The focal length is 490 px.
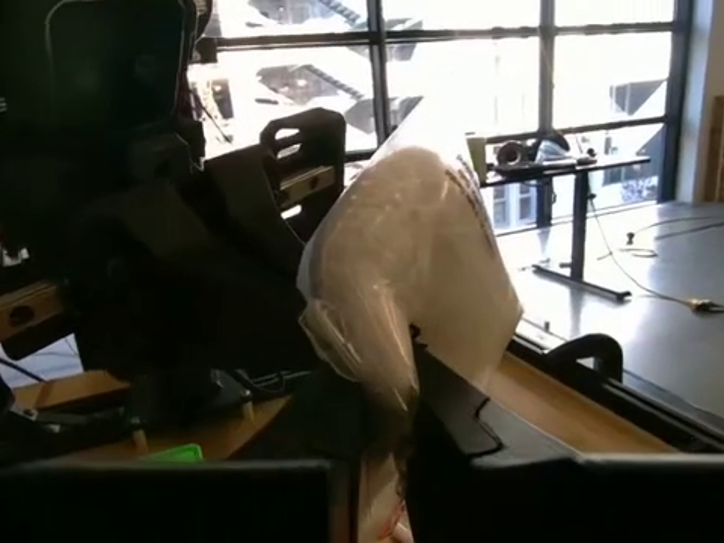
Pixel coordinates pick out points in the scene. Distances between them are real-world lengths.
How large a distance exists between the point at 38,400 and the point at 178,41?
52.8 cm

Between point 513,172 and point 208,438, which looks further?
point 513,172

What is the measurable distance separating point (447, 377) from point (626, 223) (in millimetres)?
4777

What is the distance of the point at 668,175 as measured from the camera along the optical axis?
15.769ft

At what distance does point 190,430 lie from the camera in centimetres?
47.2

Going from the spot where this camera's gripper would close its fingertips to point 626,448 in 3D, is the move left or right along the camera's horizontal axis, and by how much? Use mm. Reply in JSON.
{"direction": "right", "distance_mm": 215}

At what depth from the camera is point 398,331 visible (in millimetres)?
90

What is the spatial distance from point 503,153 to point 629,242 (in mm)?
1713

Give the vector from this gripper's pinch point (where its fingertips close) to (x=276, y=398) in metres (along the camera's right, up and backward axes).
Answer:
(-0.096, -0.119, -0.410)

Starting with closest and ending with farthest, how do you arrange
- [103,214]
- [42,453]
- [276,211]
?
[103,214] < [276,211] < [42,453]

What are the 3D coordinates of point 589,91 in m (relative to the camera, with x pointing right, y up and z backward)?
(1.925, 1.535, -4.240)

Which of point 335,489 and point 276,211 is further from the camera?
point 276,211

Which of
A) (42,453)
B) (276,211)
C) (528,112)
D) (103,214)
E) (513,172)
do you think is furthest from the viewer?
(528,112)

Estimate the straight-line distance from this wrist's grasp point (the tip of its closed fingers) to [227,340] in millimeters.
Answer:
54

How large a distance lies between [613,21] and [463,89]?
1.57 metres

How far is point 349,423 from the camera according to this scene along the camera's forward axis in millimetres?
66

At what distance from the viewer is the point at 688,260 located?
131.60 inches

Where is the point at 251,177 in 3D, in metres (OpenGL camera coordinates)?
(-0.036, 0.030, -0.155)

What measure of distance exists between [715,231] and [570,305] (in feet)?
6.36

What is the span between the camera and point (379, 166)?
0.10 metres

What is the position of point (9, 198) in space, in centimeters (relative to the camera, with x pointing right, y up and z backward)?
(-10.7, 2.2, -14.0)

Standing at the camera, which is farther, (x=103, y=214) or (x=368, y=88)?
(x=368, y=88)

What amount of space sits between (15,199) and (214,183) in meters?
0.06

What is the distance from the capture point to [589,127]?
4.33 m

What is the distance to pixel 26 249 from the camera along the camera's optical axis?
14.1cm

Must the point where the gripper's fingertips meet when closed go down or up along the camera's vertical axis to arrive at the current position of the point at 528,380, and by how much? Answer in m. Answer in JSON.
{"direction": "down", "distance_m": 0.098}

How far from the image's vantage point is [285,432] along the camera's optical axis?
0.208 ft
